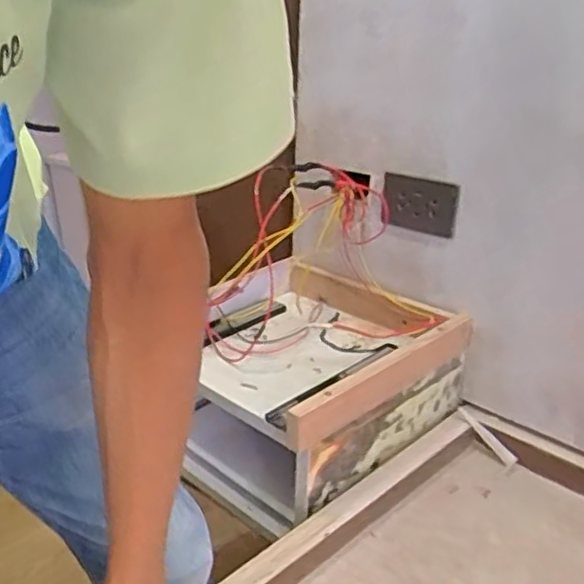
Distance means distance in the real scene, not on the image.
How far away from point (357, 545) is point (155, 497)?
18.42 inches

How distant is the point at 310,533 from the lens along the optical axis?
764 mm

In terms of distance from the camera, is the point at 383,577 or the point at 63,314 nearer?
the point at 63,314

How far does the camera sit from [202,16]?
0.275m

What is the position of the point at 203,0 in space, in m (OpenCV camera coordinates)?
(-0.037, -0.113, 0.271)

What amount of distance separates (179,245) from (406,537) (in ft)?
1.968

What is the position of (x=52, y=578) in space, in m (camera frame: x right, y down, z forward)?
(-0.466, 0.560, 1.176)

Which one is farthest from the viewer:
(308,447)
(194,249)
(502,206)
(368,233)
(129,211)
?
(368,233)

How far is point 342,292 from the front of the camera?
3.548 ft

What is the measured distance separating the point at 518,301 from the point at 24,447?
0.682 metres

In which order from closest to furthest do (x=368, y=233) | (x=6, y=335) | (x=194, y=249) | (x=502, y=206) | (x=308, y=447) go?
(x=194, y=249)
(x=6, y=335)
(x=308, y=447)
(x=502, y=206)
(x=368, y=233)

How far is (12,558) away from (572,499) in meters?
0.994

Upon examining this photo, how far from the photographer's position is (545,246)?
90.9 cm

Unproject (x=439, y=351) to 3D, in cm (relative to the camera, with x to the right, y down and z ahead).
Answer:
(19.9, 8.7, 93.9)

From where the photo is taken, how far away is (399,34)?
0.935m

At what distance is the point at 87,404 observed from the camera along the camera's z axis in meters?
0.522

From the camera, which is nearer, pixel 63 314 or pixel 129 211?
pixel 129 211

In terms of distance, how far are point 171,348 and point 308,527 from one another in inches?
18.12

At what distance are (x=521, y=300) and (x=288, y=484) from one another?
40.0 centimetres

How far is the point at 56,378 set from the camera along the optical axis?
49.9cm

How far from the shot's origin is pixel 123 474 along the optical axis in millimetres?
402

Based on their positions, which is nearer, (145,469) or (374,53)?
(145,469)

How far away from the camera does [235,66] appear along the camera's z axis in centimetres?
29.8
